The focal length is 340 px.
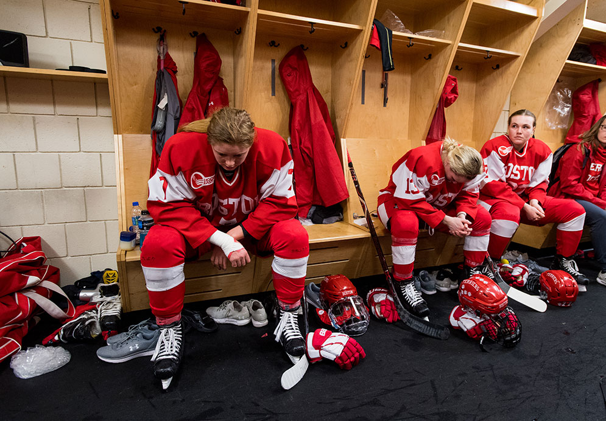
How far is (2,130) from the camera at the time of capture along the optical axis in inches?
71.1

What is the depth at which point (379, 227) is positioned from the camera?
6.93ft

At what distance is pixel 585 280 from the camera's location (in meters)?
2.21

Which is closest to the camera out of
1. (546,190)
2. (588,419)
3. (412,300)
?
(588,419)

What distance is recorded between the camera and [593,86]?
3.21 m

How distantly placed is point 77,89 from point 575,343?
2.84 meters

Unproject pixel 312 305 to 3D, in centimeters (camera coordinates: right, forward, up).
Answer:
(5, 185, -51)

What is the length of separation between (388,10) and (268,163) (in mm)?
1700

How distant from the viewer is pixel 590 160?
8.33 feet

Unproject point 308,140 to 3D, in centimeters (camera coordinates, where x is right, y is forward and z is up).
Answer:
(4, 225, 46)

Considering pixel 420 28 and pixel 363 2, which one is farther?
pixel 420 28

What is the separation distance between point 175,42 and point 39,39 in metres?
0.67

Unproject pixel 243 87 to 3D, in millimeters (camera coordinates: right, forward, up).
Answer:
(-346, 1990, 710)

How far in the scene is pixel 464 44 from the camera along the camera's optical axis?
2375 mm

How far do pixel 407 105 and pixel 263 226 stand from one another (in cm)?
181

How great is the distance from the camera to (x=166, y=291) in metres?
1.35

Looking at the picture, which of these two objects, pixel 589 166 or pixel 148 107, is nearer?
pixel 148 107

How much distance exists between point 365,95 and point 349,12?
1.89ft

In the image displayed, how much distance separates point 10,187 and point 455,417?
237 cm

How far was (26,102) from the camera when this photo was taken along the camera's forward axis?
1828 mm

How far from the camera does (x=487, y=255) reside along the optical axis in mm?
2111

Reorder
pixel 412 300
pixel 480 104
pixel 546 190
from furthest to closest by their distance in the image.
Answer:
1. pixel 480 104
2. pixel 546 190
3. pixel 412 300

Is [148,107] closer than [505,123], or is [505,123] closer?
[148,107]
